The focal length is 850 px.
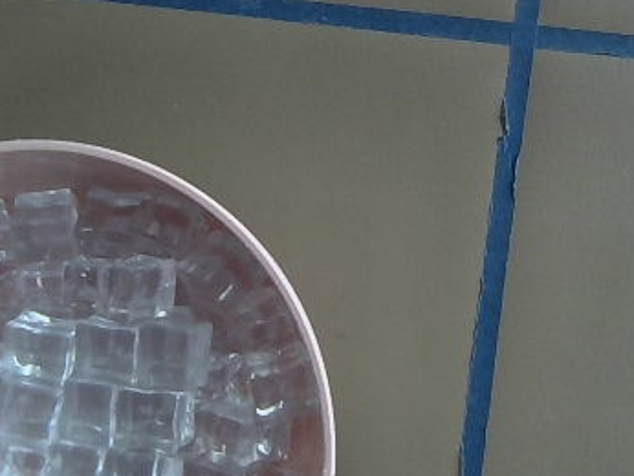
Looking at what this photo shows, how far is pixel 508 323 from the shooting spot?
0.366 metres

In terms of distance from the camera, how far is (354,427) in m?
0.381

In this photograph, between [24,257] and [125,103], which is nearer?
[24,257]

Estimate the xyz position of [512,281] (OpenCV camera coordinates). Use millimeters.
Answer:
(85, 19, 365)

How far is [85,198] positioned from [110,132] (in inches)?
2.15

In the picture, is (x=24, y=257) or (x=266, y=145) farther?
(x=266, y=145)

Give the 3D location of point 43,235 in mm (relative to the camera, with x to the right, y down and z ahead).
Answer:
(-106, -2, 342)

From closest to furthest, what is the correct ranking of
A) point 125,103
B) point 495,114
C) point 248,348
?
1. point 248,348
2. point 495,114
3. point 125,103

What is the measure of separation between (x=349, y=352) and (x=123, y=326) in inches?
3.93

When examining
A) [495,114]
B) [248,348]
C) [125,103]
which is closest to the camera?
[248,348]

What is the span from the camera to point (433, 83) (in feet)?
1.195

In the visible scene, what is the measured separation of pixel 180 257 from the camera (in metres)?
0.337

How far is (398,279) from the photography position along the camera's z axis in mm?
372

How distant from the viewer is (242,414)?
0.329 m

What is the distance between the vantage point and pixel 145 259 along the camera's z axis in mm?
338

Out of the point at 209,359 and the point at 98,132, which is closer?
the point at 209,359

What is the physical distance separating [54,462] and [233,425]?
70 millimetres

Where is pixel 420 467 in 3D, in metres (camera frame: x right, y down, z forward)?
(0.045, 0.100, 0.376)

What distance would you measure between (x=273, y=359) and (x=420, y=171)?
105mm

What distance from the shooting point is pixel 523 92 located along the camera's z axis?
35.9 cm

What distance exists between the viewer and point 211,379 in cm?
33.1

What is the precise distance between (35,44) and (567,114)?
0.241 m
